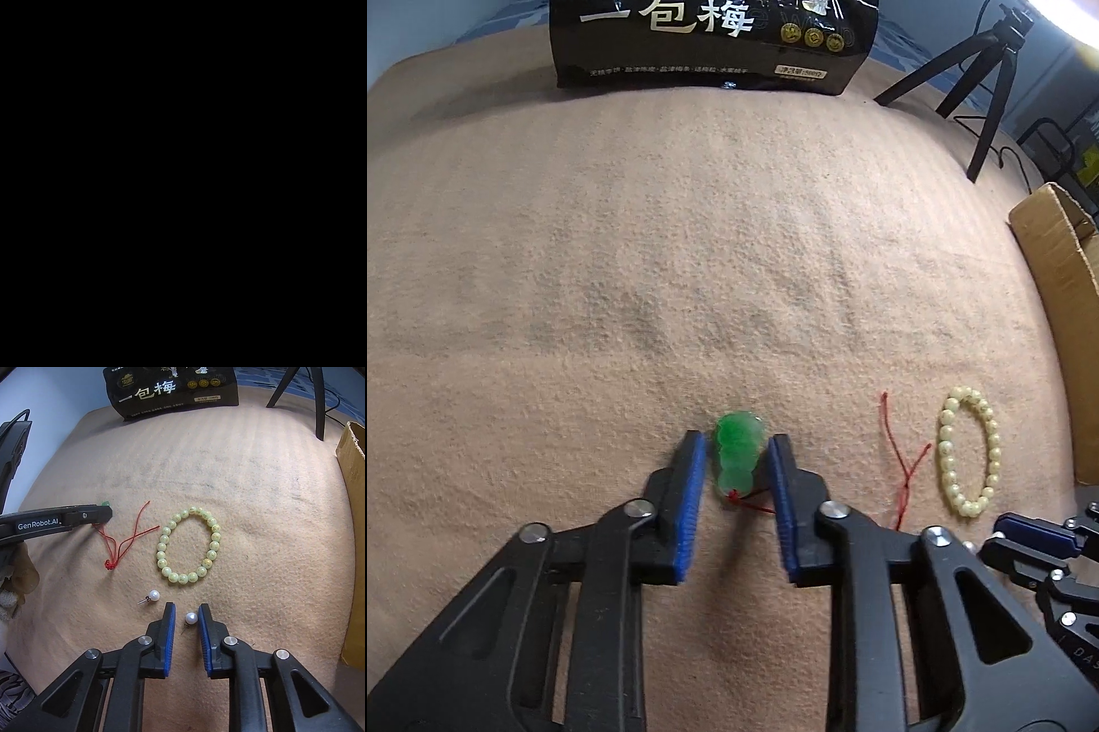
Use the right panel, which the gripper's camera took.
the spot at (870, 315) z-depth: 6.1 inches
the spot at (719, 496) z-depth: 4.6 inches
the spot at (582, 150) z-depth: 5.8 inches
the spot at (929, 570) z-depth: 2.2 inches
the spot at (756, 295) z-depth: 5.6 inches
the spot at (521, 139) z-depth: 5.6 inches
